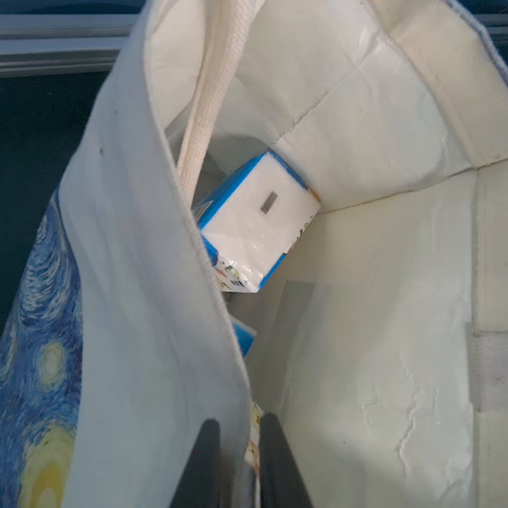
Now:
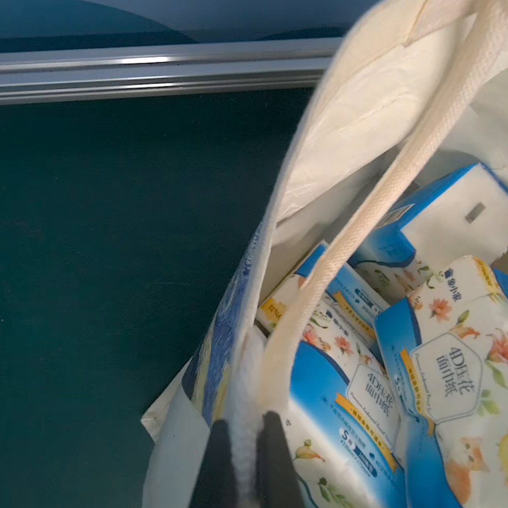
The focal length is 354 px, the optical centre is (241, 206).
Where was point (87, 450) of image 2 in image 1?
out of view
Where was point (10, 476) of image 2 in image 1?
out of view
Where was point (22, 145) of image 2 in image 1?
out of view
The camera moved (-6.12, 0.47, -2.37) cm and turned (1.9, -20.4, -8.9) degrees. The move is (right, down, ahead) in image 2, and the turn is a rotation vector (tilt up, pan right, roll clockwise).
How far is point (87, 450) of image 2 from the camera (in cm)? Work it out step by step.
In image 1: out of view, so can't triangulate
Estimated depth ≈ 33.8 cm
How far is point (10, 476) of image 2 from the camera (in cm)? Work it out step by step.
In image 1: out of view, so can't triangulate
Estimated depth ≈ 33.1 cm
